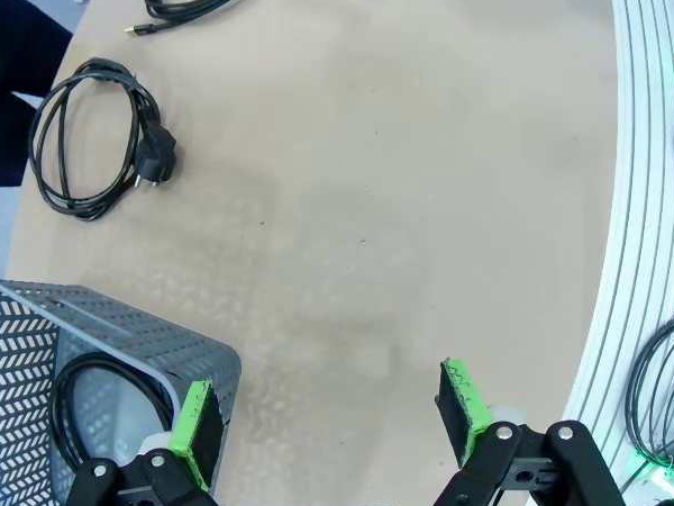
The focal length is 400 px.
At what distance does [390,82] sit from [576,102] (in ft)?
0.56

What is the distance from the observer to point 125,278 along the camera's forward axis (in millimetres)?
342

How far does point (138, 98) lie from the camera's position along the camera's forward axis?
326mm

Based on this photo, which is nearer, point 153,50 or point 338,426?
point 338,426

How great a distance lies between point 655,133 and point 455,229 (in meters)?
0.24

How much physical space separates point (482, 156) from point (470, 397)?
25.2 cm

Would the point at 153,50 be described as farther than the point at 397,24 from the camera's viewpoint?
Yes

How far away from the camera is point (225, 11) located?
0.35 meters

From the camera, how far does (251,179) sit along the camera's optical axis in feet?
1.09

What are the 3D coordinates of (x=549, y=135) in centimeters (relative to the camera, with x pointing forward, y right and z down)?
(30.9, 18.3, -10.3)

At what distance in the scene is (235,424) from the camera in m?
0.33

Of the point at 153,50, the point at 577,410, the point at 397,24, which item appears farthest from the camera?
the point at 153,50

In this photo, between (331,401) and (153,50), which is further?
(153,50)

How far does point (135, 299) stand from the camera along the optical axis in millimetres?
340

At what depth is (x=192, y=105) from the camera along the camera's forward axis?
0.34m

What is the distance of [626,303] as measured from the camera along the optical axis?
29.5 cm

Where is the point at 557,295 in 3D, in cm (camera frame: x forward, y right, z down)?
(30.2, 18.3, 3.3)

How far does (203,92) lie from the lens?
0.34 meters

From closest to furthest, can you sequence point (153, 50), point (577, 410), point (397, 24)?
point (577, 410)
point (397, 24)
point (153, 50)

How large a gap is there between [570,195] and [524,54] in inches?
5.31

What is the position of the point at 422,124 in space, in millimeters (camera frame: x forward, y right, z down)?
(320, 71, -107)

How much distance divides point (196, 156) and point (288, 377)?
0.680ft

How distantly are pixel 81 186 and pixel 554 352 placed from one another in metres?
0.47
